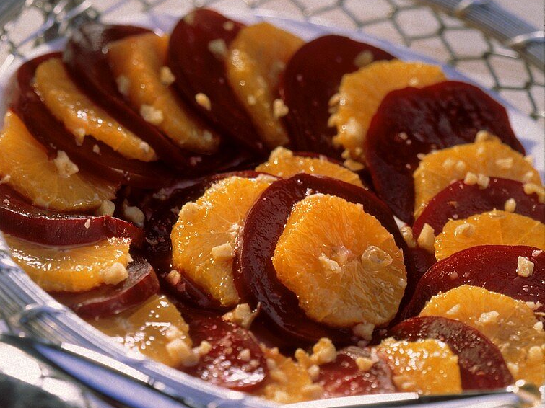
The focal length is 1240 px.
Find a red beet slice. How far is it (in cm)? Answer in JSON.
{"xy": [27, 213], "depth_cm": 49.7}
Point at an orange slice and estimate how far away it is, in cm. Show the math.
Position in the image: (339, 262)
Edge pixels: (291, 210), (390, 319)
Apparent size = sqrt((390 - 291)^2 + (319 - 210)^2) = 147 px
Physical size: about 5.9 cm
Depth = focal length * physical size / apparent size = 1240 * 5.9 / 147 = 49.8 cm
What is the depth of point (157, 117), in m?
0.55
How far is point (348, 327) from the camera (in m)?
0.49
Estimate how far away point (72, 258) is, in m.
0.49
